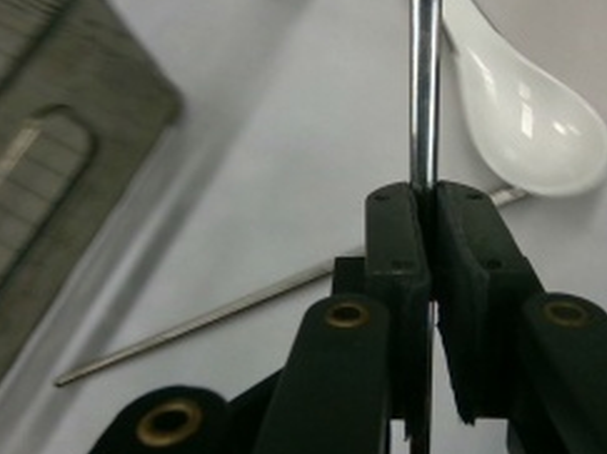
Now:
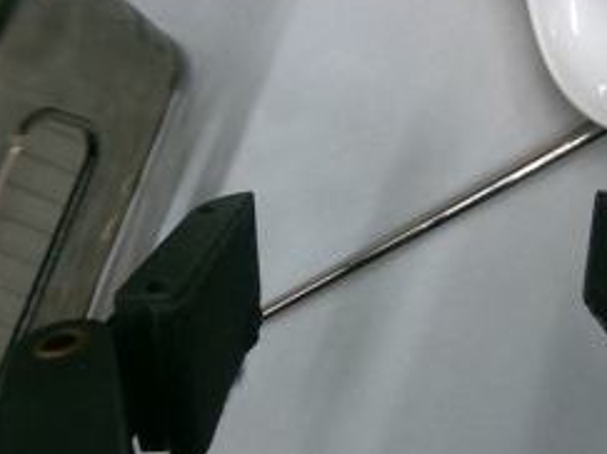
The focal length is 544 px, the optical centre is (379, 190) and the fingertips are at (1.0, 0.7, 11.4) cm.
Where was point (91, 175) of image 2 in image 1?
[90, 164]
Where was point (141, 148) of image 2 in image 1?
[131, 164]
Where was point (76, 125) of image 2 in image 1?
[85, 126]
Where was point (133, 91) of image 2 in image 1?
[134, 118]
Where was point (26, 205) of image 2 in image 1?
[34, 174]
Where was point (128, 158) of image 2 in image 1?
[118, 170]
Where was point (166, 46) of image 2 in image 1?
[169, 89]
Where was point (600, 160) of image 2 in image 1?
[517, 219]
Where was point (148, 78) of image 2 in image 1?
[148, 112]
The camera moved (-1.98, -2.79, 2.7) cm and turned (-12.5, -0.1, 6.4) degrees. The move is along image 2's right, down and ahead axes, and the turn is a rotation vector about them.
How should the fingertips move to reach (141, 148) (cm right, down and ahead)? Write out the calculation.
Same point in image 1: (131, 164)
Lens distortion: small
With the camera's turn undone = (131, 164) rotated by (12.5, 0.1, -6.4) degrees = (117, 71)
Disparity in y = 71 - 148 = -77 px
Pixels from centre = 71 - 190 = -119 px
Depth = (focal length * move down - pixels from centre * move ahead) / disparity = (544 * (-2.79) - (-119) * 2.7) / (-77) = (-1517.76 - (-321.3)) / (-77) = -1196.46 / (-77) = 15.5 cm
Right of the camera = (x - centre x) * depth / focal length = (141 - 379) * 15.5 / 544 = -6.8 cm
Down from the camera = (y - centre y) * depth / focal length = (148 - 190) * 15.5 / 544 = -1.2 cm
From the fingertips = (right, down, depth) - fingertips = (-6.8, -1.2, 15.5) - (1.0, 0.7, 11.4) = (-7.8, -1.9, 4.1) cm
Between the fingers? no
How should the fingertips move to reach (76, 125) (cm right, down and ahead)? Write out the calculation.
Same point in image 1: (85, 126)
Lens distortion: small
With the camera's turn undone = (85, 126) rotated by (12.5, 0.1, -6.4) degrees = (61, 36)
Disparity in y = 36 - 125 = -89 px
Pixels from centre = 36 - 190 = -154 px
Depth = (focal length * move down - pixels from centre * move ahead) / disparity = (544 * (-2.79) - (-154) * 2.7) / (-89) = (-1517.76 - (-415.8)) / (-89) = -1101.96 / (-89) = 12.4 cm
Right of the camera = (x - centre x) * depth / focal length = (76 - 379) * 12.4 / 544 = -6.9 cm
Down from the camera = (y - centre y) * depth / focal length = (125 - 190) * 12.4 / 544 = -1.5 cm
From the fingertips = (right, down, depth) - fingertips = (-6.9, -1.5, 12.4) - (1.0, 0.7, 11.4) = (-7.9, -2.2, 1.0) cm
Between the fingers? no
